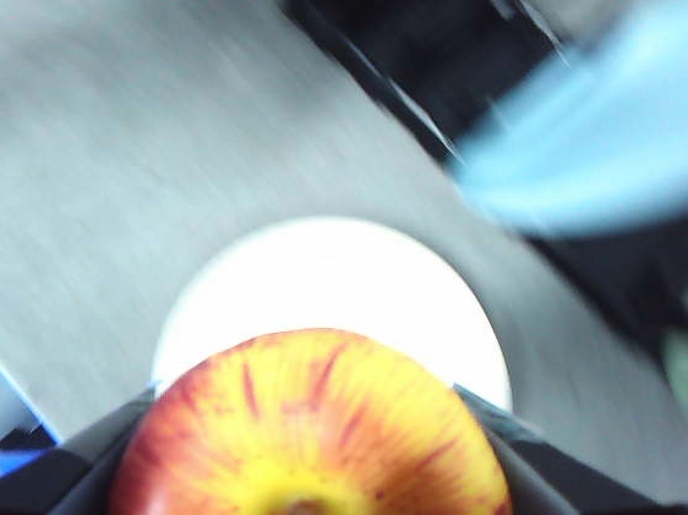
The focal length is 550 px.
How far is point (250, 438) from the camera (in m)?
0.087
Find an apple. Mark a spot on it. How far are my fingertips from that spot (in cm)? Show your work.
Where the fingertips would meet: at (305, 398), depth ≈ 13.4 cm
Apple: at (302, 434), depth ≈ 8.6 cm
Ahead = object depth - fingertip depth = 8.6 - 13.4 = -4.8 cm
Right of the fingertips ≈ 0.0 cm
Down from the fingertips ≈ -0.3 cm
Straight-line distance = √(ahead² + right² + down²) = √((-4.8)² + 0.0² + (-0.3)²) = 4.8 cm
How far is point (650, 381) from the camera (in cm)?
33.9
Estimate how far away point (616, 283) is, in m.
0.339
